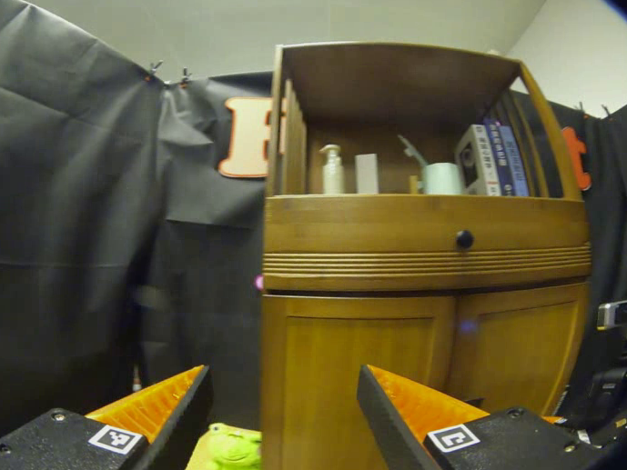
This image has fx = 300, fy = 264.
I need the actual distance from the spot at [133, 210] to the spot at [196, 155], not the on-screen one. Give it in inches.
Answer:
Somewhere around 11.8 inches.
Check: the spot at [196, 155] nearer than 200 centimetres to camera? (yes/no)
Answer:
Yes.
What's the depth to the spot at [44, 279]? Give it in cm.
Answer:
35.9 centimetres, roughly.
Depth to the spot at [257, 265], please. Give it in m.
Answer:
Its depth is about 0.753 metres.
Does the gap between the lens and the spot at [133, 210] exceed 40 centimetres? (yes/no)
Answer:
Yes.
